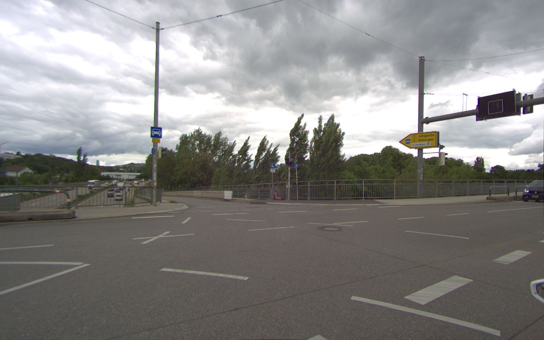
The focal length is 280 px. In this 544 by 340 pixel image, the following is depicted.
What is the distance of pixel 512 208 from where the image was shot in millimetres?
13303

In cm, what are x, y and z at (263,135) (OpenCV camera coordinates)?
(-113, -395, 3131)

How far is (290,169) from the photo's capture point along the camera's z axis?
24.6 m

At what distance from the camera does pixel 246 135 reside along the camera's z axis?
35945 millimetres

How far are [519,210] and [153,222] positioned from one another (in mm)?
15517

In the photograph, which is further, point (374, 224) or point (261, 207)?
point (261, 207)

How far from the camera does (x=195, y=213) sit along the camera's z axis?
11.8 metres

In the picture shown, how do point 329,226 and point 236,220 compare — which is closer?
point 329,226

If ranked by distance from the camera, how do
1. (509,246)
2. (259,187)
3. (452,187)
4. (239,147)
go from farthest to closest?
(239,147)
(259,187)
(452,187)
(509,246)

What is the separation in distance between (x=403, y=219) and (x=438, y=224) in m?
1.20

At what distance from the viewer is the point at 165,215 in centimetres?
1101

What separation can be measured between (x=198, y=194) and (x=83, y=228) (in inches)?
1066

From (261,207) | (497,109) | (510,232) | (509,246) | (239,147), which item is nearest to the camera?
(509,246)

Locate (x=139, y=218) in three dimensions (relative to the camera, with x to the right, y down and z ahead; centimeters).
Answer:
(-493, 165, 1021)

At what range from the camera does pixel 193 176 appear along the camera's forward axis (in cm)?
4890

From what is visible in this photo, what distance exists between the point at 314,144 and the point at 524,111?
12540 millimetres

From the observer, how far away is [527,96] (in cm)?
1600

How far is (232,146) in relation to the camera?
4038cm

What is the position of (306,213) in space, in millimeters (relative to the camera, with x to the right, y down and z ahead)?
(1397, 1693, 11798)

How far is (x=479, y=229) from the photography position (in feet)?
27.3

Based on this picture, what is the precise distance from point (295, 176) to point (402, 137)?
29.3ft

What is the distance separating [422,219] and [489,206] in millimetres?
7185

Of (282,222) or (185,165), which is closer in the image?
(282,222)
